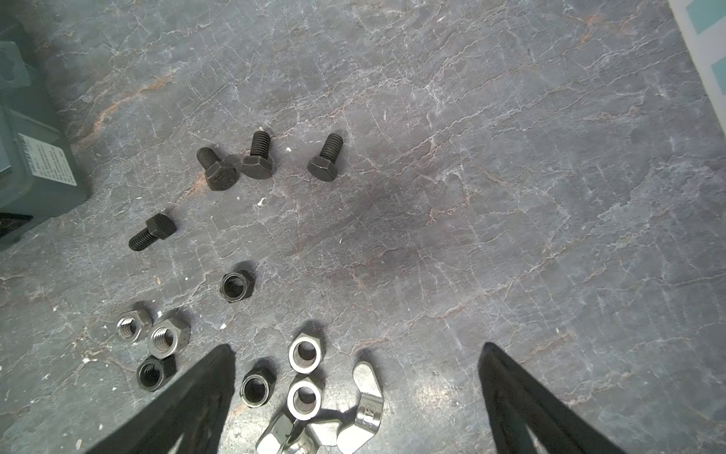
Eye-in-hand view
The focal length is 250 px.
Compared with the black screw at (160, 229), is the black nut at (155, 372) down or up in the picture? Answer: down
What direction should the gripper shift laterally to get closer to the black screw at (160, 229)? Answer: left
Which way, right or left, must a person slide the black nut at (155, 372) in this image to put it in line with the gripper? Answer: right
